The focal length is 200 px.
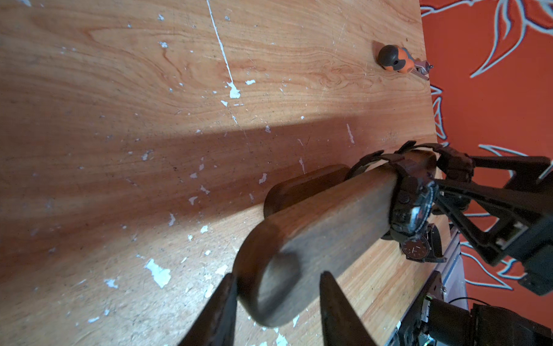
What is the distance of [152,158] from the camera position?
13.8cm

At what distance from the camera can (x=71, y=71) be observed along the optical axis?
115 mm

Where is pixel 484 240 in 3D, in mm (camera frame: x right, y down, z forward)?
(188, 57, 187)

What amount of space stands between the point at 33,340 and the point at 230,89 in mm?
181

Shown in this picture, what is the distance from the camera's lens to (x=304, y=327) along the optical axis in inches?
8.46

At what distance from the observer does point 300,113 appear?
0.734 ft

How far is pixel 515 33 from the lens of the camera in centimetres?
44.2

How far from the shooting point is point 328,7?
0.867ft

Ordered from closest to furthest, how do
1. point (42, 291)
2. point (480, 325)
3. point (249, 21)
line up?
point (42, 291) < point (249, 21) < point (480, 325)

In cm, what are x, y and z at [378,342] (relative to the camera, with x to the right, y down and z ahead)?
(14.5, 22.6, 29.8)

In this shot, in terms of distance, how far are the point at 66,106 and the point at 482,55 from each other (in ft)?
2.488

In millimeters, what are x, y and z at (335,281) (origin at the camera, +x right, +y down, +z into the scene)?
(25, 42, 87)

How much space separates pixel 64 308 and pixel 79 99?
10.7cm

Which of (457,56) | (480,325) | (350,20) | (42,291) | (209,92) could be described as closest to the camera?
(42,291)

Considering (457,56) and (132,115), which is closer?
(132,115)

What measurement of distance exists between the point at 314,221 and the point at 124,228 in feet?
0.381

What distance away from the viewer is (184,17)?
15.3 cm

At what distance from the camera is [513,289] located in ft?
1.750

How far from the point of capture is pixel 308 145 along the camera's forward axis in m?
0.230

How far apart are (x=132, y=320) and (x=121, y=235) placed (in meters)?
0.049

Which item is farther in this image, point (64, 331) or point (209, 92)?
point (209, 92)

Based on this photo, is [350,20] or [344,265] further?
[350,20]

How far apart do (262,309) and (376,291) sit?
280mm
